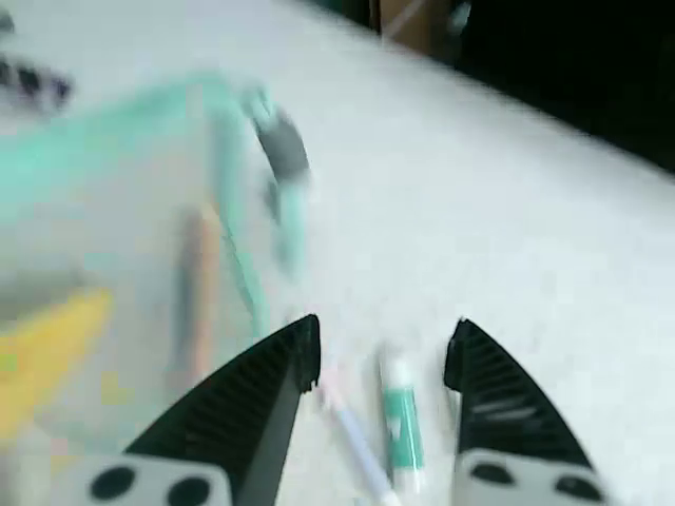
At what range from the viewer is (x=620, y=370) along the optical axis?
1.187 ft

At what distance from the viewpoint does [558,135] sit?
0.474 m

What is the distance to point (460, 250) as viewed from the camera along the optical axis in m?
0.403

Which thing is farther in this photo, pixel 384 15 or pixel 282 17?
pixel 384 15

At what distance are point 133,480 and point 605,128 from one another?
622 millimetres

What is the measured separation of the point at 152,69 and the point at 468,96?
0.326 meters

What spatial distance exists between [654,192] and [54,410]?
1.727 ft

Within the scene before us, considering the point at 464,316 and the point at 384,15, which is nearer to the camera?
the point at 464,316

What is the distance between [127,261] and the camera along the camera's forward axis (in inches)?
14.92

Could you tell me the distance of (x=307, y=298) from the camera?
37.3 cm

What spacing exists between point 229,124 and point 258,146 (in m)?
0.039

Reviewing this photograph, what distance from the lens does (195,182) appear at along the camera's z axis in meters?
0.421

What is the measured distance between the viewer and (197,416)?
9.2 centimetres

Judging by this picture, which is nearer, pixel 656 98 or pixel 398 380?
pixel 398 380

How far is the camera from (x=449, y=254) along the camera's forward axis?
1.312ft

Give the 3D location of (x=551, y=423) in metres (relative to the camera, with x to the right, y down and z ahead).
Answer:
(0.039, 0.032, 0.091)

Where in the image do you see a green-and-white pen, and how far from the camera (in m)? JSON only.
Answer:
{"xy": [401, 432], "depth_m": 0.312}

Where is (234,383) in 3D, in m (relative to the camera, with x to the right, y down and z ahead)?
(-0.024, 0.028, 0.103)
